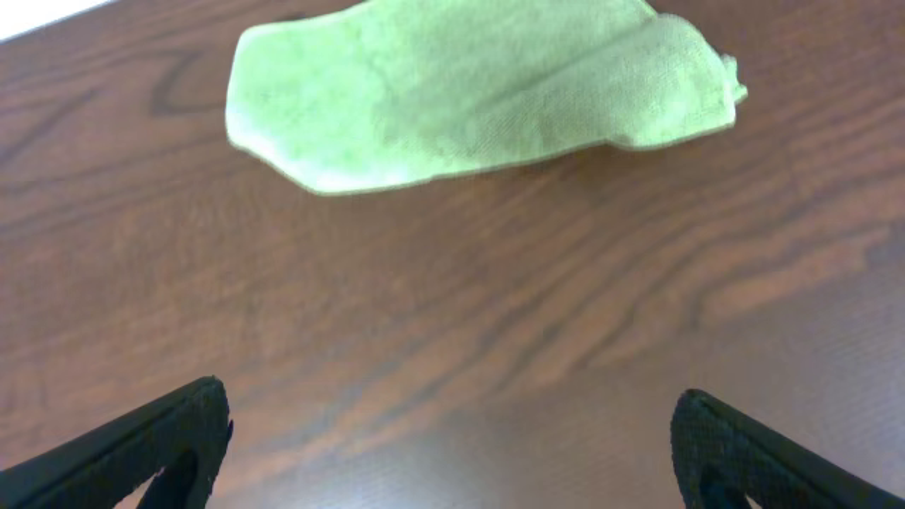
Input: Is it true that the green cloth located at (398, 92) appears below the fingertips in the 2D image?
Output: No.
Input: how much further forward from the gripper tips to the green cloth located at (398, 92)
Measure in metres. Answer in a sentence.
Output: The axial distance from the jaws to the green cloth located at (398, 92) is 0.241 m.
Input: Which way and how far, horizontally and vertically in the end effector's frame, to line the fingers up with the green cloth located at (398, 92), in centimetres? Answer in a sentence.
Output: Move the gripper 3.4 cm to the left and 4.2 cm up.
